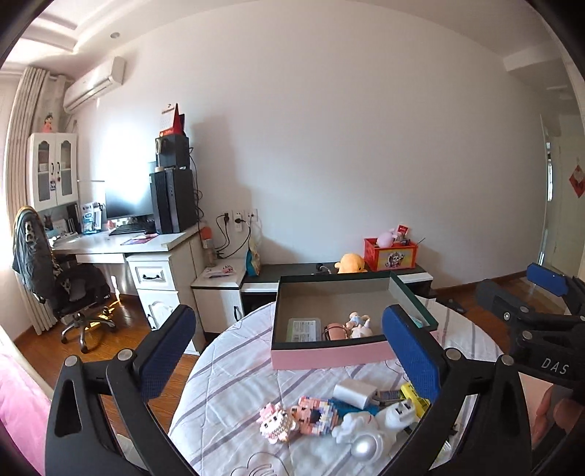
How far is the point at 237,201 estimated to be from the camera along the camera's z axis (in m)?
1.477

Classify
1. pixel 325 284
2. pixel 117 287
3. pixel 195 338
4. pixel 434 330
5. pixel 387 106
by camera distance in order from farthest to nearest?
pixel 117 287, pixel 387 106, pixel 195 338, pixel 325 284, pixel 434 330

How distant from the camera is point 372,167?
141.0 centimetres

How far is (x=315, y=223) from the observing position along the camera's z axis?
4.956 ft

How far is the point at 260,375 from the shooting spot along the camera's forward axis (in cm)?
30.6

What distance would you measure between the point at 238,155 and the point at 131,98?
1182 millimetres

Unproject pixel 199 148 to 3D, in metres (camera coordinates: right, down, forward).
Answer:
(-0.607, -0.639, 1.386)

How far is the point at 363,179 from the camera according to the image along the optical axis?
1431 mm

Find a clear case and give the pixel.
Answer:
(304, 330)

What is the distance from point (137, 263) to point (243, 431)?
3.639 ft

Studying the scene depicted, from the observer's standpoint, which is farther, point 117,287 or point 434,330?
point 117,287

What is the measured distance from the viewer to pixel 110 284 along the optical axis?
1.741 m

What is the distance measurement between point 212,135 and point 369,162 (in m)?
1.095

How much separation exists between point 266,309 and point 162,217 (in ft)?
3.257

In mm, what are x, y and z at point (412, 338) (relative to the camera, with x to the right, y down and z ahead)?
(52, 40, 77)

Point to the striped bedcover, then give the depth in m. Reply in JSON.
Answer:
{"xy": [234, 366], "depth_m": 0.320}

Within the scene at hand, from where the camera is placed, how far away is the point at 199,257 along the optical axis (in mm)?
1367

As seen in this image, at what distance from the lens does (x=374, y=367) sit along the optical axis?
0.996ft

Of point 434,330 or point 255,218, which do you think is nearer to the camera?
point 434,330

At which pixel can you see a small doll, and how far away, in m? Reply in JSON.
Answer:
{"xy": [360, 324], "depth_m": 0.344}
